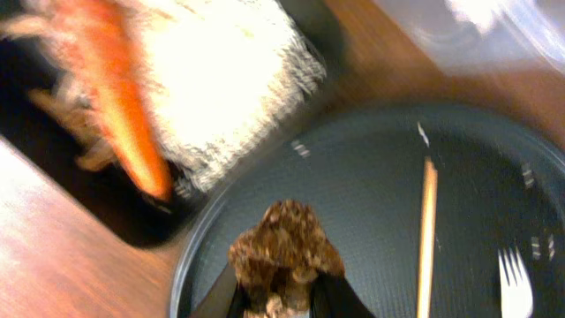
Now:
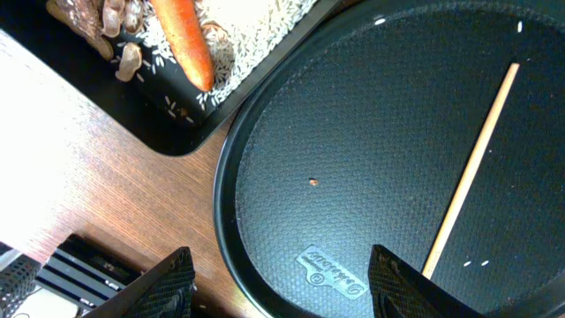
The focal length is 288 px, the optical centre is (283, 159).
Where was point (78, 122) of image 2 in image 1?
[28, 219]
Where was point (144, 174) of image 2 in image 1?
[96, 277]
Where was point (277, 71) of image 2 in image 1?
[246, 176]
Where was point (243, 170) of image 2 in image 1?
[207, 272]
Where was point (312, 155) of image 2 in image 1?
hidden
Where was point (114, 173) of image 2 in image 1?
[60, 276]
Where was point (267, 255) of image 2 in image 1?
out of view
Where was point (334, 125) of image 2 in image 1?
hidden
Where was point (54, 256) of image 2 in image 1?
out of view
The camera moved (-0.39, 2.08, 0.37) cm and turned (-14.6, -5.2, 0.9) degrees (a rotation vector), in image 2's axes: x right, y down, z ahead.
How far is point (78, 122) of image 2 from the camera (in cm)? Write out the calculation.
In image 1: (28, 219)
Lens distortion: small
Corrected for the turn = (28, 219) rotated by (14.6, 5.2, -0.9) degrees = (76, 147)
Shift in y = 147 - 122 = 25 px
Pixels from centre = 147 - 159 = -12 px
Depth = (focal length * move down - pixels from centre * move ahead) / shift = (288 * 2.08 - (-12) * 0.37) / 25 = (599.04 - (-4.44)) / 25 = 603.48 / 25 = 24.1 cm
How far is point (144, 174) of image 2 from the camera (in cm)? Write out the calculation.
In image 1: (96, 277)
Lens distortion: small
Corrected for the turn = (96, 277) rotated by (14.6, 5.2, -0.9) degrees = (143, 197)
Shift in y = 197 - 174 = 23 px
Pixels from centre = 197 - 159 = 38 px
Depth = (focal length * move down - pixels from centre * move ahead) / shift = (288 * 2.08 - 38 * 0.37) / 23 = (599.04 - 14.06) / 23 = 584.98 / 23 = 25.4 cm
